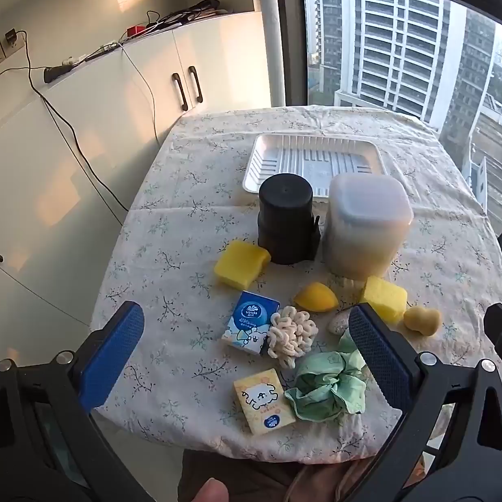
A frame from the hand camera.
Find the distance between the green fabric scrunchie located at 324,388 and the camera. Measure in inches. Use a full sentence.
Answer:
From the lens, the green fabric scrunchie located at 324,388 is about 9.1 inches away.
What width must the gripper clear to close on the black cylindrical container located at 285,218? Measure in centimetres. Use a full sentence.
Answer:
The black cylindrical container located at 285,218 is approximately 7.5 centimetres in width.
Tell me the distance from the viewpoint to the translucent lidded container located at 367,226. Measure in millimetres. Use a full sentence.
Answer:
The camera sees the translucent lidded container located at 367,226 at a depth of 265 millimetres.
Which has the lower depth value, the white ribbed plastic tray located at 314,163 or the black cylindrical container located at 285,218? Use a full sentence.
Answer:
Weighing the white ribbed plastic tray located at 314,163 against the black cylindrical container located at 285,218 for camera distance, the nearer is the black cylindrical container.
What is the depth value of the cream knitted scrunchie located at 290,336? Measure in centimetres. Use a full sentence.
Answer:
In this image, the depth of the cream knitted scrunchie located at 290,336 is roughly 27.7 centimetres.
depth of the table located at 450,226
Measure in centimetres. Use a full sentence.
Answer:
Measured from the camera, the table located at 450,226 is 37.0 centimetres away.
